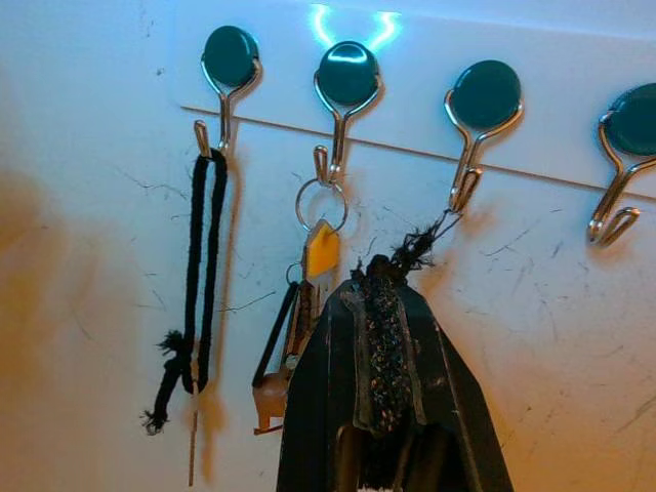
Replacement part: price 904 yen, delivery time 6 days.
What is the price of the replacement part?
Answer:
904 yen
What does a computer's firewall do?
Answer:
It monitors network traffic and blocks connections that its rules don't allow.
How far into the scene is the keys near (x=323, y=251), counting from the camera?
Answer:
14.0 cm
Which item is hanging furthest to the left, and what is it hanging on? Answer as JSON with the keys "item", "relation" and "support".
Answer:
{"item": "looped black cord", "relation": "on", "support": "metal hook with a green round top"}
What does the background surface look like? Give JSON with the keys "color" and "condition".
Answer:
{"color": "white", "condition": "scuffed with dark scratches"}
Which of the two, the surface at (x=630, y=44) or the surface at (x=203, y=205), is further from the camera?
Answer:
the surface at (x=203, y=205)
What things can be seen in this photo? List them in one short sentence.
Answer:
There are four metal hooks with green round tops, a looped black cord, a key ring with a yellow-topped key, and a black gripper.
